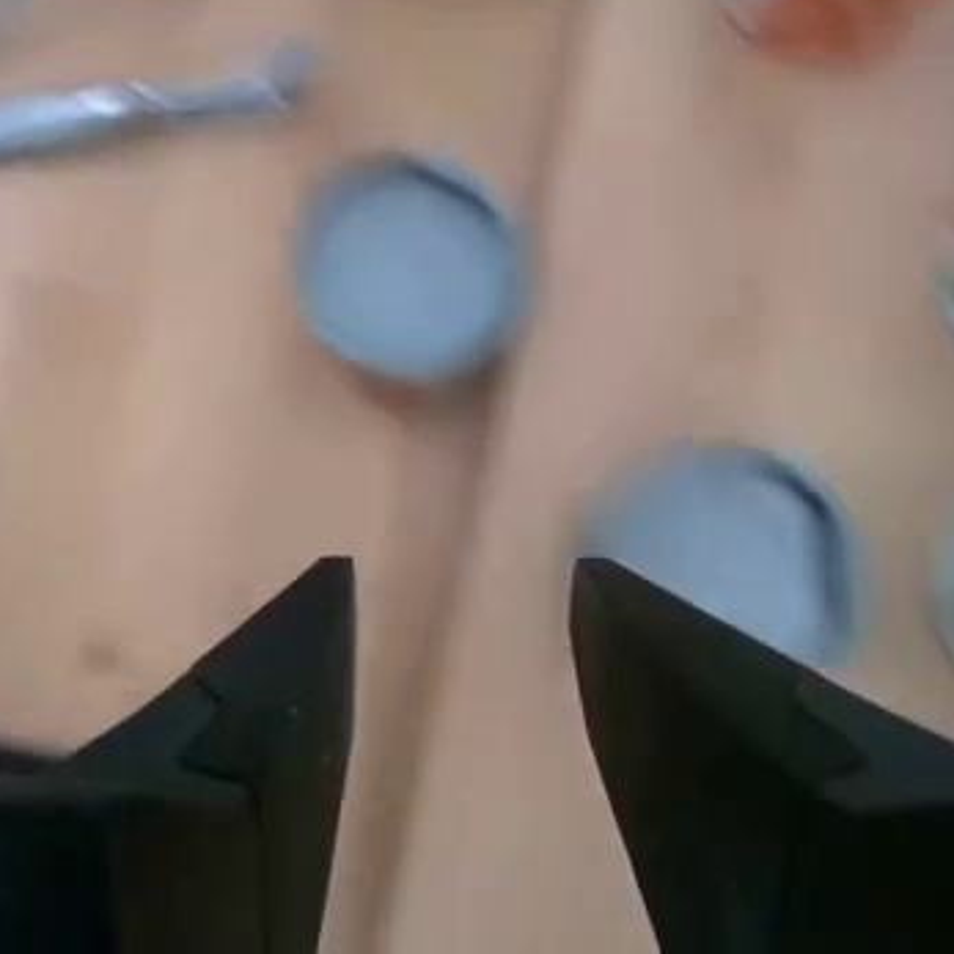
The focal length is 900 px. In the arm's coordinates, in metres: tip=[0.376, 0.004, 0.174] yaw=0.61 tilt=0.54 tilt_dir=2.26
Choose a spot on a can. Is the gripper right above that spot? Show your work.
Can: at (820, 15)
Spot straight below the gripper: (441, 618)
Gap right in the picture ≈ 0.104 m
Gap up in the picture ≈ 0.161 m
Picture right, in the arm's axes = (cos(yaw), sin(yaw)) = (cos(0.61), sin(0.61)) = (0.820, 0.573)
Picture up, in the arm's axes = (-sin(yaw), cos(yaw)) = (-0.573, 0.820)
Move = gap right × picture right + gap up × picture up = 0.104 × (0.820, 0.573) + 0.161 × (-0.573, 0.820) = (-0.007, 0.192) m
Target = tip + move = (0.376, 0.004) + (-0.007, 0.192) = (0.369, 0.196) m
Distance to move = √((-0.007)² + 0.192²) = 0.192 m
Lined up (within 0.02 m)? 0.192 ≥ 0.02, so no
